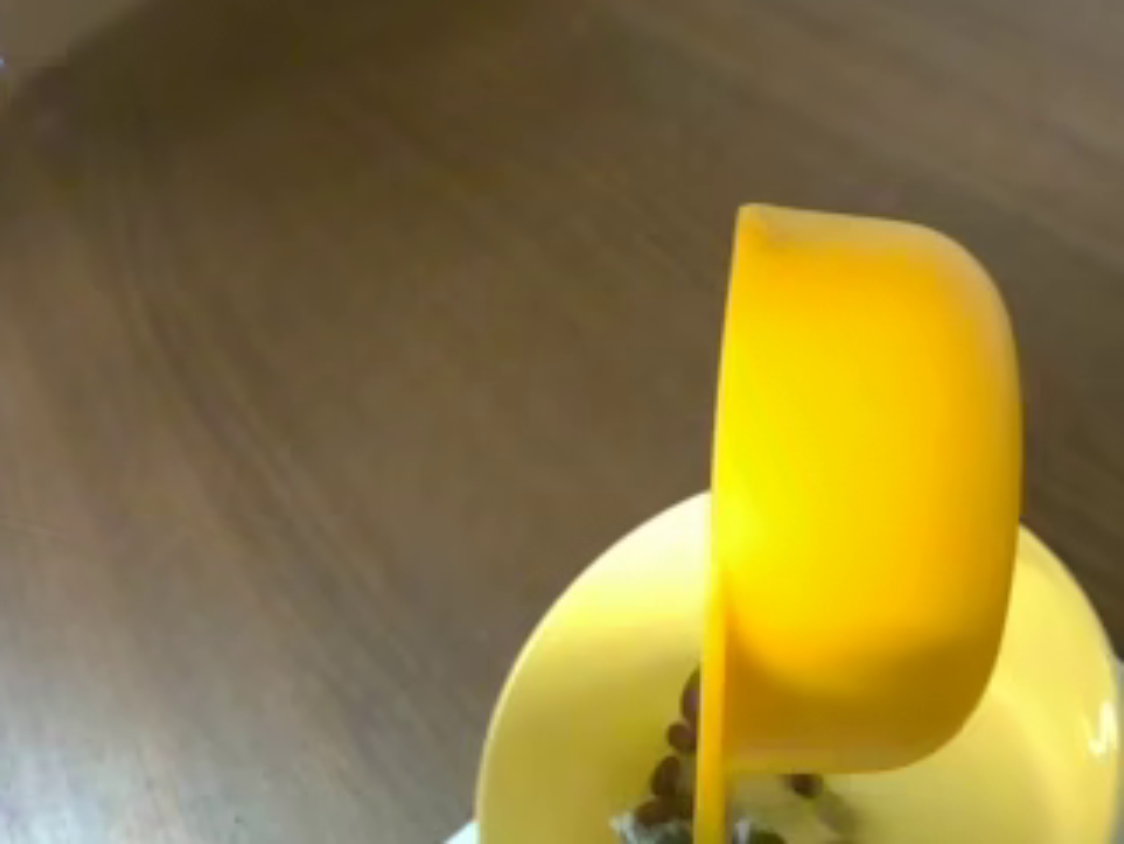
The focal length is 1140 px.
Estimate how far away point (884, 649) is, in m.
0.097
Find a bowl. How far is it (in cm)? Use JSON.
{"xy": [905, 838], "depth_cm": 22.8}
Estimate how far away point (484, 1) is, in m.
0.623
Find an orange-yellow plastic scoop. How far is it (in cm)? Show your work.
Location: (866, 397)
Edges: (851, 772), (878, 223)
Size in pixels = sqrt((878 - 851)**2 + (772 - 223)**2) = 550 px
True size ~ 5.2 cm
Depth = focal length * true size / size in pixels = 1140 * 5.2 / 550 = 10.8 cm
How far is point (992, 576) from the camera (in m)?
0.100
